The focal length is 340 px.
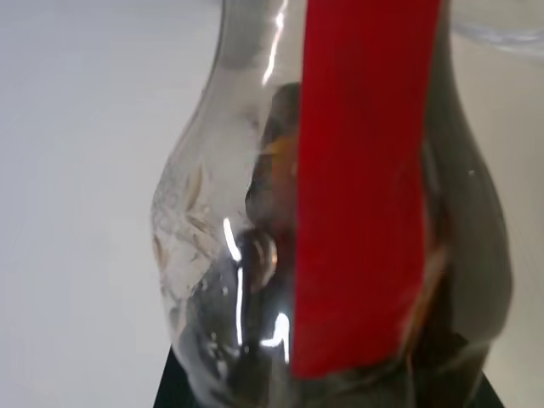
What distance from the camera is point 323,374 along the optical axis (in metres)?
0.06

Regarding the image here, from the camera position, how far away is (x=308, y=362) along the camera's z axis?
67 mm

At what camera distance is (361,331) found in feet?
0.30

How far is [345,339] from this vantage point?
84 millimetres

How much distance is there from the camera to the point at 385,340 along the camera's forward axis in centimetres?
7.8

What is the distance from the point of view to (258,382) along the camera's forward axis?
62mm

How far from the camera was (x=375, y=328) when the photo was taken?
0.309 feet

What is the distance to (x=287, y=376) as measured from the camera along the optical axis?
62 millimetres

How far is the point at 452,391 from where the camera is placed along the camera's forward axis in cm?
5.8
